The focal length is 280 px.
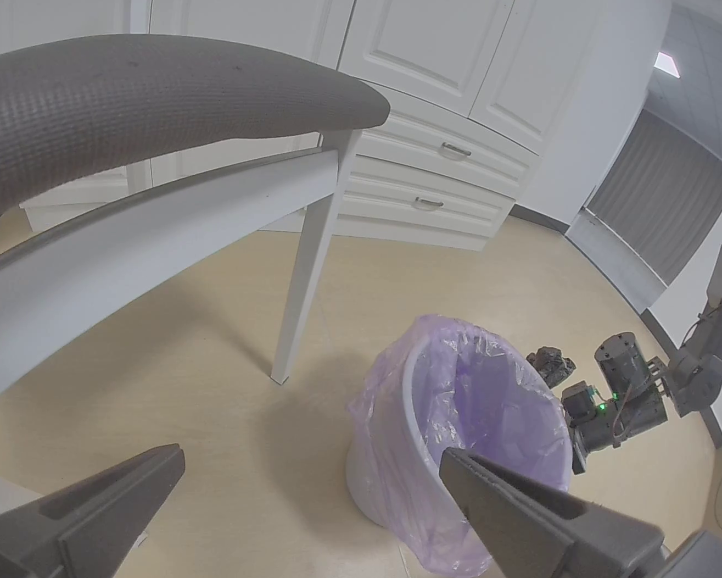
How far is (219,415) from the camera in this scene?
1.246 ft

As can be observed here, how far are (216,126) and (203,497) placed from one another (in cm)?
42.5

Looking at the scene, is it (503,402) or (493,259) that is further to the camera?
(493,259)

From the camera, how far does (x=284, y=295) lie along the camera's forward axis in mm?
629

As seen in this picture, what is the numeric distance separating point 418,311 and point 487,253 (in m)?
0.660

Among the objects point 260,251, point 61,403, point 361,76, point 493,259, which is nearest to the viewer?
point 61,403

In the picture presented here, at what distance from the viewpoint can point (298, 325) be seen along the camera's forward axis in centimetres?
36.7

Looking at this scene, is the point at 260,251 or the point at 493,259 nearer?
the point at 260,251

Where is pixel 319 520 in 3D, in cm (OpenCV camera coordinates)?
(-4.6, 32.2, 32.0)

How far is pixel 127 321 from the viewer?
43.0 centimetres

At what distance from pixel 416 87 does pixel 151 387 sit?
2.827 ft

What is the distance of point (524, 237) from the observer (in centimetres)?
165.8

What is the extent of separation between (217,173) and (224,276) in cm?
54.6

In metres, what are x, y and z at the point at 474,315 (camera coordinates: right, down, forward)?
(0.337, 0.074, 0.828)

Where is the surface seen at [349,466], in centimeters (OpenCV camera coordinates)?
(-1.0, 27.0, 39.0)

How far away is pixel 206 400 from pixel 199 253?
0.368 metres

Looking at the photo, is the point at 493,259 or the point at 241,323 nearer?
the point at 241,323

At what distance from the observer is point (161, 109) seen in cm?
5.6

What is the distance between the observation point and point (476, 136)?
0.786 m

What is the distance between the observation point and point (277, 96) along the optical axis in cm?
9.6

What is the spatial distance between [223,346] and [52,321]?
1.481 feet

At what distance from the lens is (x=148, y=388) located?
1.181 feet

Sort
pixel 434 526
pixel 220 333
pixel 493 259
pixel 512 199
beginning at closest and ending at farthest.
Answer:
pixel 434 526 → pixel 220 333 → pixel 512 199 → pixel 493 259
